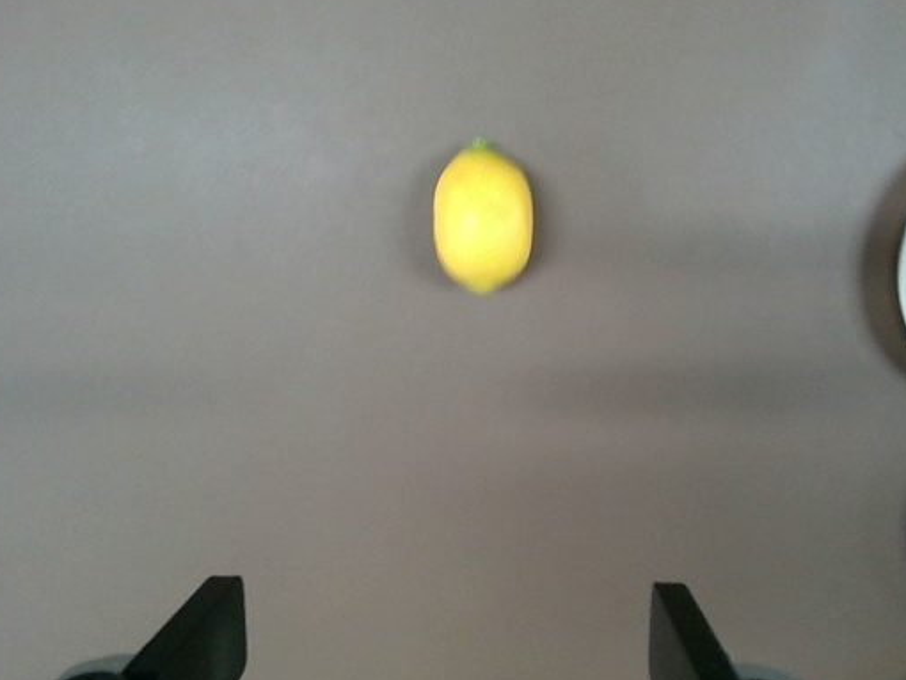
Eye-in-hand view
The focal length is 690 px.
Question: What's the biggest dimension of the lemon? (in cm) Leave out the unit.
Answer: 9.4

Question: Would the lemon go between two walls 9.2 centimeters apart? Write 1 for yes and 0 for no.
Answer: 1

